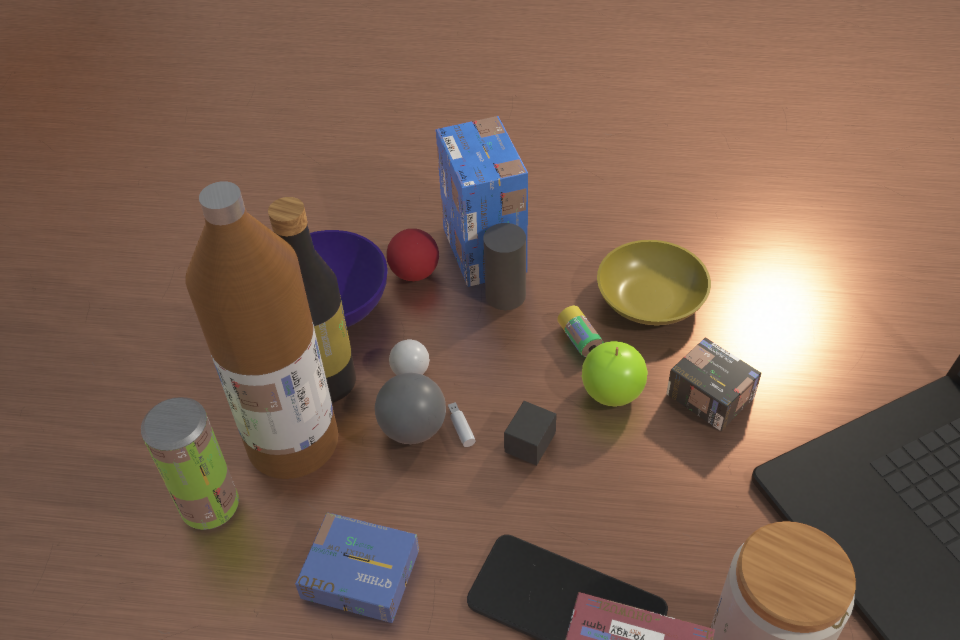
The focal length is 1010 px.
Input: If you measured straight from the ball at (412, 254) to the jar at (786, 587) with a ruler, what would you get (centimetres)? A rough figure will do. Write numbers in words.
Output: Fifty-two centimetres.
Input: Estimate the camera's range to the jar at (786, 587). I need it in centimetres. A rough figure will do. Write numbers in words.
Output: Seventy centimetres.
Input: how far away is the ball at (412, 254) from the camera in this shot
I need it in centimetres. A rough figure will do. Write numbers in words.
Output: One hundred six centimetres.
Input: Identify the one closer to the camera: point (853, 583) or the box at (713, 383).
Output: Point (853, 583).
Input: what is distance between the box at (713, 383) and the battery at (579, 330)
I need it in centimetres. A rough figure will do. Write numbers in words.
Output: Fifteen centimetres.
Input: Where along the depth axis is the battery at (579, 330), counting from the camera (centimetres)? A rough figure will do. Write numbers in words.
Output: One hundred one centimetres.
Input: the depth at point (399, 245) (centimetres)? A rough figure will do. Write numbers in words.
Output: One hundred six centimetres.
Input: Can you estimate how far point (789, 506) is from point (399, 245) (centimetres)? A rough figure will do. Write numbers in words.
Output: Forty-seven centimetres.
